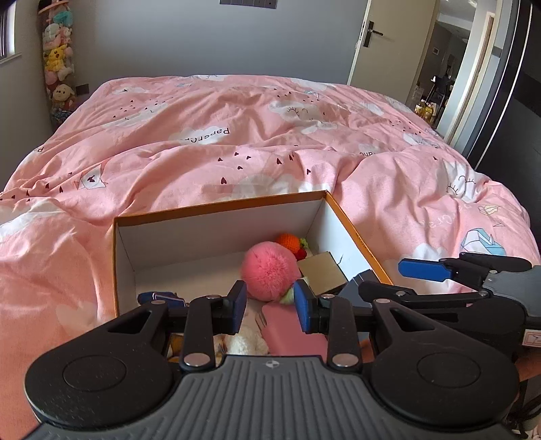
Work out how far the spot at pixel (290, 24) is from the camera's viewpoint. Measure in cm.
Approx. 153.1 cm
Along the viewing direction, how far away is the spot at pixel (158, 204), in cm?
Approx. 40.7 cm
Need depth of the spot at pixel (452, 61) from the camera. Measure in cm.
Approx. 356.6 cm
